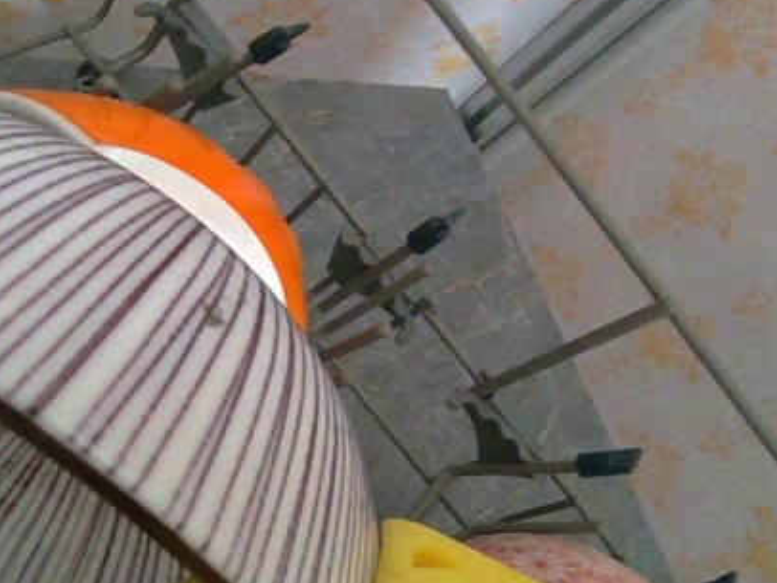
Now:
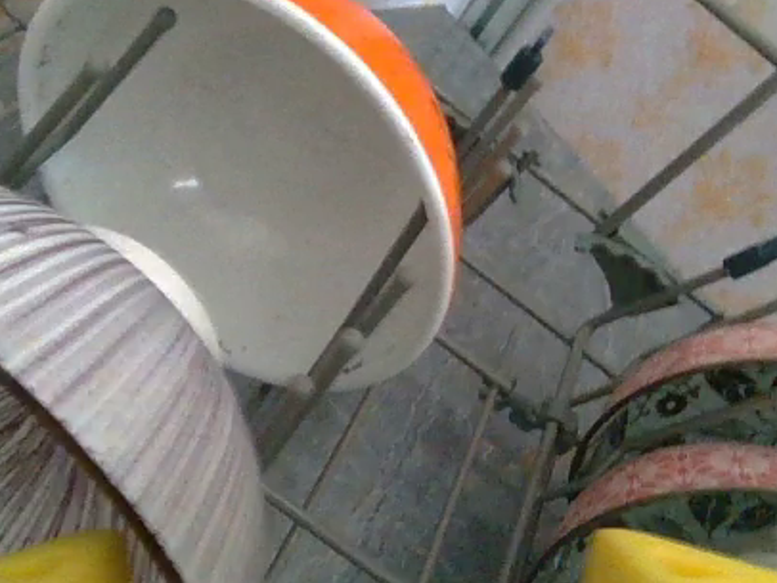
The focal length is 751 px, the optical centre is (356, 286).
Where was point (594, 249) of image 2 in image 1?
[467, 406]
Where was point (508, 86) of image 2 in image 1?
[410, 248]
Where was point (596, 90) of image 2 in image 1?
[575, 207]
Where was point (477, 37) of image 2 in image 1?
[474, 127]
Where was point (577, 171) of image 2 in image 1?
[527, 287]
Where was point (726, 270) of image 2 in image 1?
[576, 467]
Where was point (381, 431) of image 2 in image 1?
hidden
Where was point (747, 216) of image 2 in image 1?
[683, 372]
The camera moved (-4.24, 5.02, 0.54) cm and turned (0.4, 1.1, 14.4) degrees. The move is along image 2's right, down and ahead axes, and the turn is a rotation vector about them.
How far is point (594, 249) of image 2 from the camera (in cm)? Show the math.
Match in image 1: (467, 406)
Lens distortion: small
Corrected for the turn = (467, 406) rotated by (-0.4, -1.1, -14.4) degrees = (479, 381)
Shift in y = 381 - 249 = 132 px
Pixels from centre = 381 - 286 = 95 px
Depth = (focal length * move down - pixels from centre * move ahead) / shift = (751 * 5.02 - 95 * 0.54) / 132 = (3770.02 - 51.3) / 132 = 3718.72 / 132 = 28.2 cm
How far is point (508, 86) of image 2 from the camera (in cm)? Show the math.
Match in image 1: (410, 248)
Lens distortion: small
Corrected for the turn = (410, 248) rotated by (-0.4, -1.1, -14.4) degrees = (385, 243)
Shift in y = 243 - 86 = 157 px
Pixels from centre = 243 - 286 = -43 px
Depth = (focal length * move down - pixels from centre * move ahead) / shift = (751 * 5.02 - (-43) * 0.54) / 157 = (3770.02 - (-23.22)) / 157 = 3793.24 / 157 = 24.2 cm
